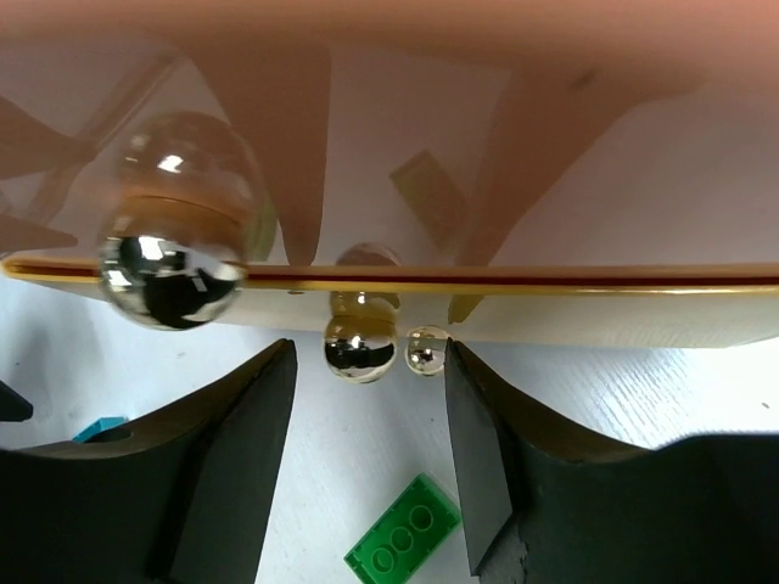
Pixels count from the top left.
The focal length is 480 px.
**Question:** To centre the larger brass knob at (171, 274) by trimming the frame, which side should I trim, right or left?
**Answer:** right

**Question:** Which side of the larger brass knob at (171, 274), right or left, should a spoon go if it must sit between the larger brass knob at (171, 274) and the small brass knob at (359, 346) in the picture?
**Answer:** right

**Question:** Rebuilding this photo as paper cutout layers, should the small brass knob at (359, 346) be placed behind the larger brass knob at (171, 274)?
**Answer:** yes

